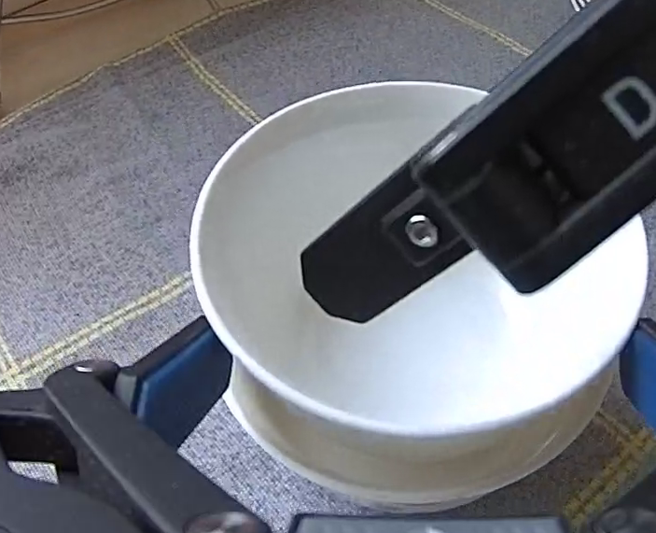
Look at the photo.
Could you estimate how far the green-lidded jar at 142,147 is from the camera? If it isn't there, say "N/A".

N/A

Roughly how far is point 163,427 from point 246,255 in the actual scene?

Approximately 6.1 cm

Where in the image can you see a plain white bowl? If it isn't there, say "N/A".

467,358

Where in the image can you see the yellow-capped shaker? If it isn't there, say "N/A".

N/A

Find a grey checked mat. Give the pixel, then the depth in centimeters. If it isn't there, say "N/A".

63,188, 30.2 cm

